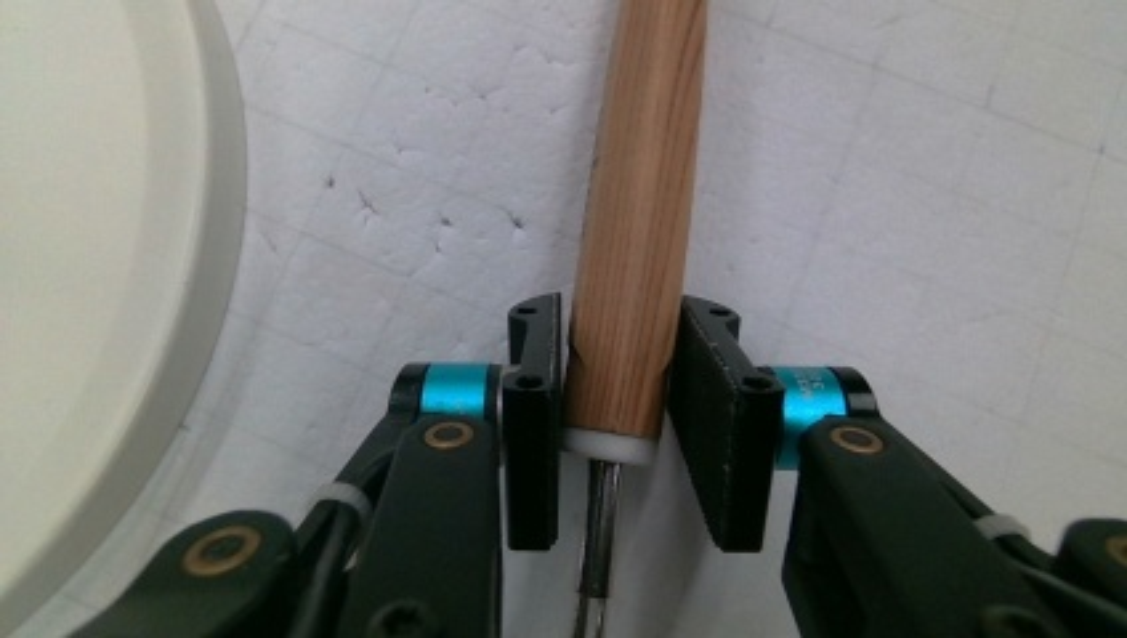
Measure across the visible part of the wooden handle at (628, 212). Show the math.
True size ≈ 1.5 cm
Edge pixels: (589, 207), (687, 221)
Size in the image = √((687 − 589)² + (221 − 207)²) = 99 px
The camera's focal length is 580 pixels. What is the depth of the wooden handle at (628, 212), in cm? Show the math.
Depth = focal length × true size / size in the image = 580 × 1.5 / 99 = 8.8 cm
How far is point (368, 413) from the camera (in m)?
0.109
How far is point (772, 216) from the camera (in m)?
0.115
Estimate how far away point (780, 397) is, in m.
0.069
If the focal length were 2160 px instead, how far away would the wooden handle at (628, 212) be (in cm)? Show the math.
Depth = focal length × true size / size in the image = 2160 × 1.5 / 99 = 32.7 cm
